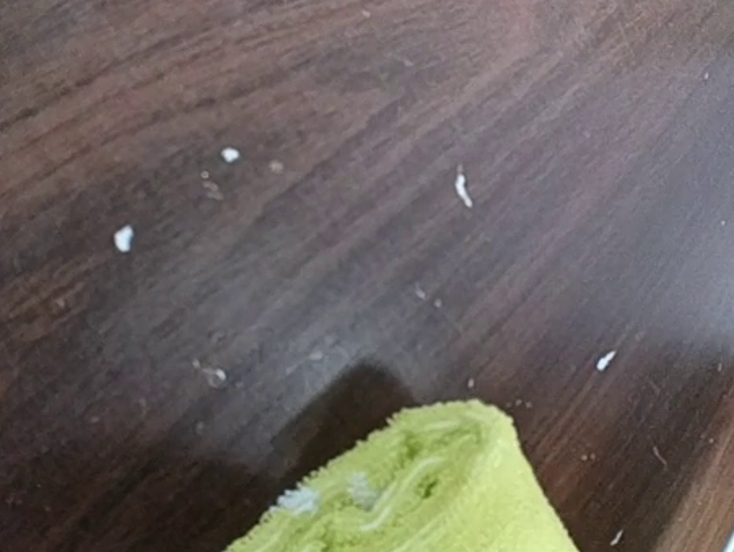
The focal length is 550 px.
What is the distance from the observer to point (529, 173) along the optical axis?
12.3cm

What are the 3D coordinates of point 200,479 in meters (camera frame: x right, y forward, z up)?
(-0.027, 0.082, -0.033)

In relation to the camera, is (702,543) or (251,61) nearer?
(251,61)

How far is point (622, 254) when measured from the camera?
145 mm

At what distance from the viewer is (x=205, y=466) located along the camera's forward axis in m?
0.083

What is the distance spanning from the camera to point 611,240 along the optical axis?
14.2cm

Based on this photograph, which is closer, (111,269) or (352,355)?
(111,269)

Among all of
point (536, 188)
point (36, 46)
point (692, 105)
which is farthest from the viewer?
point (692, 105)

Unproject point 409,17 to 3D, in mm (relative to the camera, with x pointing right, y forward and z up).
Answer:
(9, 104, 53)

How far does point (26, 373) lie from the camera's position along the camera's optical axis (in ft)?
0.222

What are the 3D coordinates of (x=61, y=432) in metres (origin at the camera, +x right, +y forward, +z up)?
(-0.046, 0.070, -0.022)

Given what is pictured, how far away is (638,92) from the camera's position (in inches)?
5.99

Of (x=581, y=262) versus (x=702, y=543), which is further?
(x=702, y=543)

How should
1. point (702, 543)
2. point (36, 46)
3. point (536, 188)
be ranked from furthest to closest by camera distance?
point (702, 543) > point (536, 188) > point (36, 46)

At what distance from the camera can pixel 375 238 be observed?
0.100 metres

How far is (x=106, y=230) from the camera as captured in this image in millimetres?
75

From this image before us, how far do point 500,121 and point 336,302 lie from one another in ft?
0.188

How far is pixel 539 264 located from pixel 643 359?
60mm

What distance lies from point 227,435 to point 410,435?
3.3cm

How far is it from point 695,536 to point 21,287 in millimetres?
259

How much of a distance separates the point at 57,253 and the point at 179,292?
0.065ft

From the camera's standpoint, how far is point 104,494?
0.241ft

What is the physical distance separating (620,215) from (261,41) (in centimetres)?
10.9
